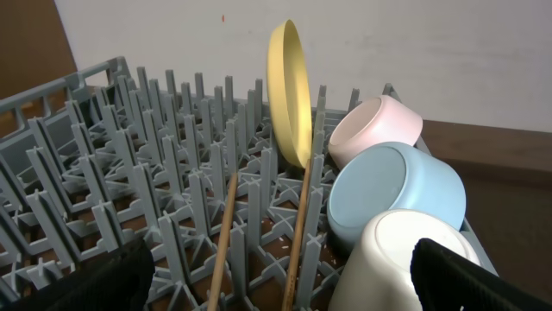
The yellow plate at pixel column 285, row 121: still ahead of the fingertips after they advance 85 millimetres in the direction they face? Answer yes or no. Yes
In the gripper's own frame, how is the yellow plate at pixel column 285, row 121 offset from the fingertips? Right: 7 millimetres, down: 21 millimetres, forward: 199 millimetres
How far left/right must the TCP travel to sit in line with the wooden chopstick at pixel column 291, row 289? Right: 12 millimetres
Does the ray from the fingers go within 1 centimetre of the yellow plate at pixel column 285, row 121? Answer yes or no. No
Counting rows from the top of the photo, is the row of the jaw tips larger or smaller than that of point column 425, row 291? Smaller
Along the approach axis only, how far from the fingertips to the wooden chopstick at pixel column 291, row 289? 85 millimetres
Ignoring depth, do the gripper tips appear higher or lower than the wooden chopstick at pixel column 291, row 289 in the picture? Higher
